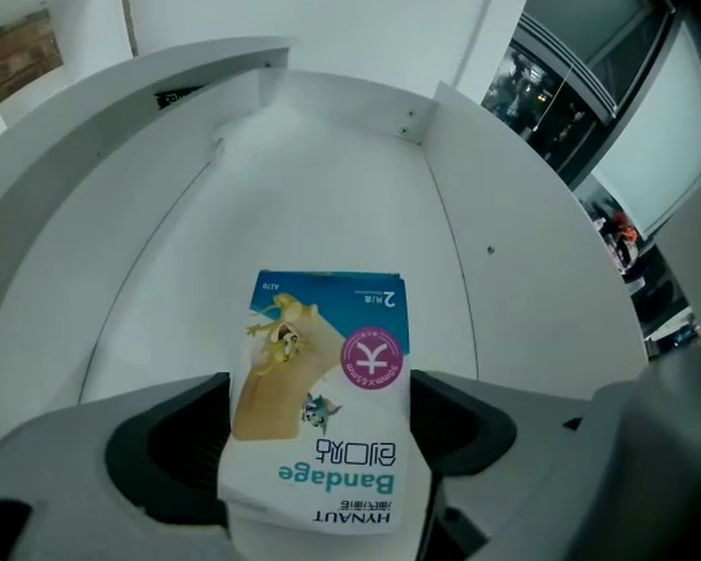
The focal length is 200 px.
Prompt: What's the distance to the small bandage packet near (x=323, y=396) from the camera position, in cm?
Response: 8.8

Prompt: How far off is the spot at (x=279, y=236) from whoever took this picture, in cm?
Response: 14.8

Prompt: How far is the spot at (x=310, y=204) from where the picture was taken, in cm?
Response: 17.3

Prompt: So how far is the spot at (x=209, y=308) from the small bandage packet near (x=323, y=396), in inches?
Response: 3.4

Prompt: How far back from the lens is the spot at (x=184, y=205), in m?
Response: 0.141

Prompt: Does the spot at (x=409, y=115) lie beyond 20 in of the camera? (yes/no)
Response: no

